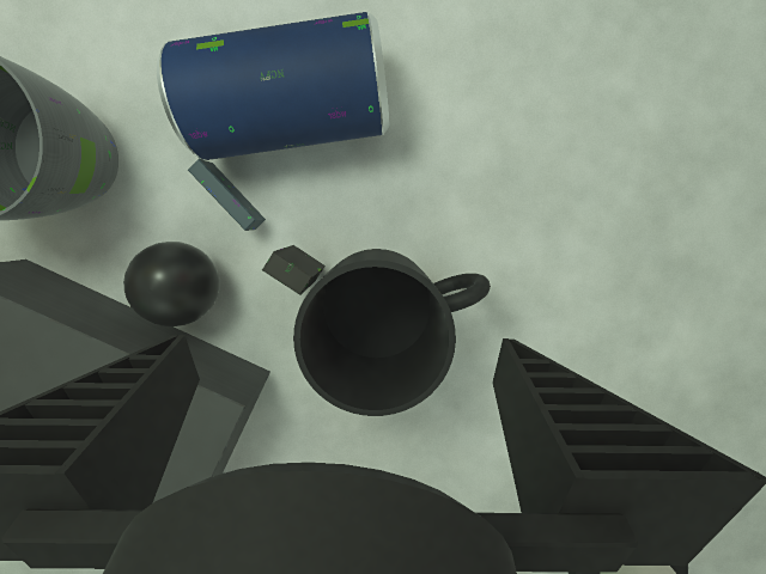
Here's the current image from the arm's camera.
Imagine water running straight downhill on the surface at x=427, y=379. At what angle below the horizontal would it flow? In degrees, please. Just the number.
89
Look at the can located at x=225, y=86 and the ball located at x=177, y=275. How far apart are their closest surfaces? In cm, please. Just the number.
5.6
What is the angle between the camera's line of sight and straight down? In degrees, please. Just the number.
10
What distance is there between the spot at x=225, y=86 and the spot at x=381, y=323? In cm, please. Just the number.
17.9
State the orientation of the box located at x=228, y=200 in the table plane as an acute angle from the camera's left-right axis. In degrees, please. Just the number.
48
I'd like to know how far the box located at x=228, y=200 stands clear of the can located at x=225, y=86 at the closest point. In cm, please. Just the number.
0.4
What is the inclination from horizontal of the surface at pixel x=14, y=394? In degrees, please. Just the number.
0
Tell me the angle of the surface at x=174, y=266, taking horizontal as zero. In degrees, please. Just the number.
43
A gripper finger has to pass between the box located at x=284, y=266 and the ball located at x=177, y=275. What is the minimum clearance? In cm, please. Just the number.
4.0
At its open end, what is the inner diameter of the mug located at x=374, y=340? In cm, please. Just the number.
8.0
